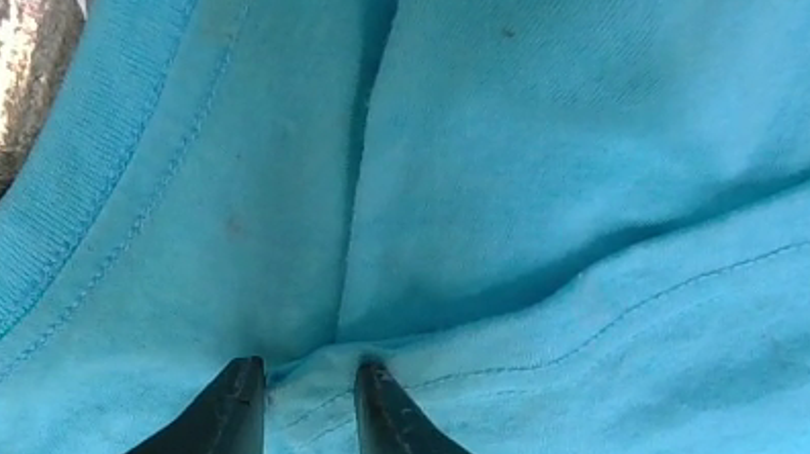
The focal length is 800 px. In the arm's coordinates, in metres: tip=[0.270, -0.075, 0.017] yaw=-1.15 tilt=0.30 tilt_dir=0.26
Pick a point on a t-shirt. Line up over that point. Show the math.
T-shirt: at (645, 93)
Spot straight below the gripper: (309, 379)
Error right in the picture ≈ 0.051 m
Error up in the picture ≈ 0.057 m
Picture right, in the arm's axes = (cos(yaw), sin(yaw)) = (cos(-1.15), sin(-1.15)) = (0.408, -0.913)
Picture up, in the arm's axes = (-sin(yaw), cos(yaw)) = (0.913, 0.408)
Move = error right × picture right + error up × picture up = 0.051 × (0.408, -0.913) + 0.057 × (0.913, 0.408) = (0.073, -0.023) m
Goal = tip + move = (0.270, -0.075) + (0.073, -0.023) = (0.343, -0.098) m
Length of the move = √(0.073² + (-0.023)²) = 0.077 m
Lined up before moving (within 0.02 m)? 0.077 ≥ 0.02, so no
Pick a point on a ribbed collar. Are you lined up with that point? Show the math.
Ribbed collar: at (113, 133)
Spot straight below the gripper: (309, 379)
Error right in the picture ≈ -0.031 m
Error up in the picture ≈ 0.048 m
Picture right, in the arm's axes = (cos(yaw), sin(yaw)) = (cos(-1.15), sin(-1.15)) = (0.408, -0.913)
Picture up, in the arm's axes = (-sin(yaw), cos(yaw)) = (0.913, 0.408)
Move = error right × picture right + error up × picture up = -0.031 × (0.408, -0.913) + 0.048 × (0.913, 0.408) = (0.031, 0.048) m
Goal = tip + move = (0.270, -0.075) + (0.031, 0.048) = (0.301, -0.027) m
Length of the move = √(0.031² + 0.048²) = 0.057 m
Lined up (within 0.02 m)? 0.057 ≥ 0.02, so no
